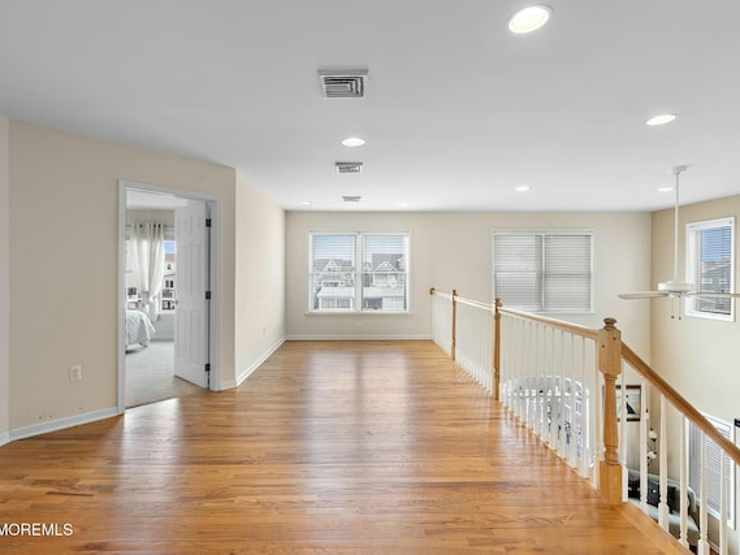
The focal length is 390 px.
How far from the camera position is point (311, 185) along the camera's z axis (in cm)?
505

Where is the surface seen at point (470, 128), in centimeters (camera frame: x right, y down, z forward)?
(78, -118, 310)

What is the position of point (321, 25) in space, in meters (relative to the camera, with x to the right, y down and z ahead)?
(-0.23, -1.18, 1.82)

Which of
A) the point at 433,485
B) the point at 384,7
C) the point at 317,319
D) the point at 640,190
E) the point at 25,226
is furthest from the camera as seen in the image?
the point at 317,319

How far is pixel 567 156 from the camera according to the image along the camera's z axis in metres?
3.89

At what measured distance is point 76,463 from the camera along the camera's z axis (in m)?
2.59

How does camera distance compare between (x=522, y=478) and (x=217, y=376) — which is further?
(x=217, y=376)

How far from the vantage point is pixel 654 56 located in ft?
6.89

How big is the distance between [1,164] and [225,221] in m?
1.83

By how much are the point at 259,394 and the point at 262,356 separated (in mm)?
1467

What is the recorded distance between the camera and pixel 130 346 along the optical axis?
663 centimetres

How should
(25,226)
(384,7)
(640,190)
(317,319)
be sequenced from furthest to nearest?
(317,319)
(640,190)
(25,226)
(384,7)

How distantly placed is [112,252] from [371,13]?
3.01 metres

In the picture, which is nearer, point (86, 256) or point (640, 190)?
point (86, 256)

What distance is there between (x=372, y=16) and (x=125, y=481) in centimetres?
296

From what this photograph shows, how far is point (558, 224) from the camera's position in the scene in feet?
24.4

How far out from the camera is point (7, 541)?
1.87 meters

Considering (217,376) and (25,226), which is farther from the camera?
(217,376)

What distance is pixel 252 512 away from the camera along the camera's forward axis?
6.94ft

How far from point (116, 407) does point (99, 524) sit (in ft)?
5.59

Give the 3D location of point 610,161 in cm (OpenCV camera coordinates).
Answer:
(245, -118, 407)

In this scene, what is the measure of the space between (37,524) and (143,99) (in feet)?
8.35

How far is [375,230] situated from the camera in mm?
7393
